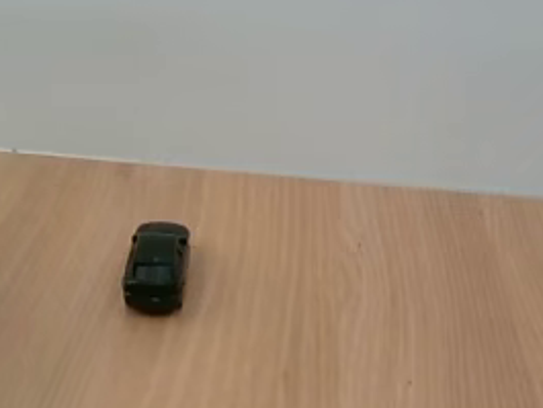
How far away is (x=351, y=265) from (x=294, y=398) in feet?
0.353

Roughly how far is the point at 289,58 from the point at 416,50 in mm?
70

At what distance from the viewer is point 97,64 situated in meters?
0.467

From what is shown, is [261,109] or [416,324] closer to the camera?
[416,324]

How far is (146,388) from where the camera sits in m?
0.319

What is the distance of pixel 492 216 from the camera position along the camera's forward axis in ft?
1.530

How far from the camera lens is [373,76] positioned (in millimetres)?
461

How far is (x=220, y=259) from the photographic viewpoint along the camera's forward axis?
408mm

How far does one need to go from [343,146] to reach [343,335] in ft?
0.509

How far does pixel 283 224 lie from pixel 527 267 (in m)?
0.132

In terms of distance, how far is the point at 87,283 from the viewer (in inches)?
14.95

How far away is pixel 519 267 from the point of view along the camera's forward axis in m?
0.418

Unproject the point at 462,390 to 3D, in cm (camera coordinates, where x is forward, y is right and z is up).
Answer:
(33.1, 8.0, -7.9)

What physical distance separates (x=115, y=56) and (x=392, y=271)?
0.657ft

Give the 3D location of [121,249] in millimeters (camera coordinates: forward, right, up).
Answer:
(410, -77, -24)

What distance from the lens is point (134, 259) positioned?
1.205 feet

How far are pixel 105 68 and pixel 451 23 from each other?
196 millimetres

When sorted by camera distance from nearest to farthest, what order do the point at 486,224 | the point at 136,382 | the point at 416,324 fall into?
the point at 136,382 < the point at 416,324 < the point at 486,224

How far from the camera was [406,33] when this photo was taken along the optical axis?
17.61 inches

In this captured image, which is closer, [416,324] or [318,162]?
[416,324]

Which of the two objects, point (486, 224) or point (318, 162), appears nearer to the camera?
point (486, 224)

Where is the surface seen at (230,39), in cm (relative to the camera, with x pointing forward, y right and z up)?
(45.6, -2.3, 9.0)

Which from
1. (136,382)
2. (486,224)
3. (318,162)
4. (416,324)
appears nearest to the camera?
(136,382)
